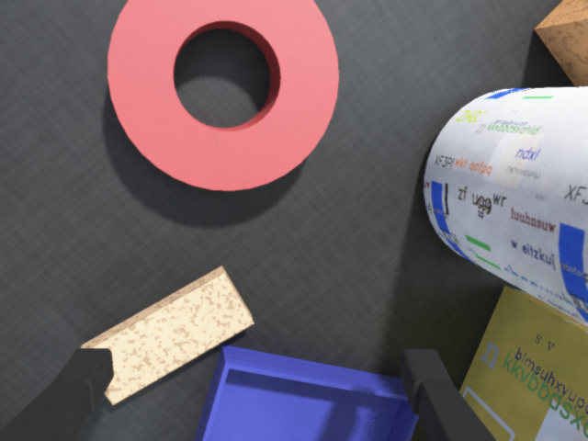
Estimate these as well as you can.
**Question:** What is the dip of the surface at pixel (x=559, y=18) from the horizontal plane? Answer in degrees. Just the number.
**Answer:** 90

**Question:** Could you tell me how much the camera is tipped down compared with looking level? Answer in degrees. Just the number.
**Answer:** 73

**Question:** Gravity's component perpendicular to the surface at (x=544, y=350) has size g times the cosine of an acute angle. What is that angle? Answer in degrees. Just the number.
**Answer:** 90

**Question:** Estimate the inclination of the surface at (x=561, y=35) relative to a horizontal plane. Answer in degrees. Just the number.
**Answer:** 90

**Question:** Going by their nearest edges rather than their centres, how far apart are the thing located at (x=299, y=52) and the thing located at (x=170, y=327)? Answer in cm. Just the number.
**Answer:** 3

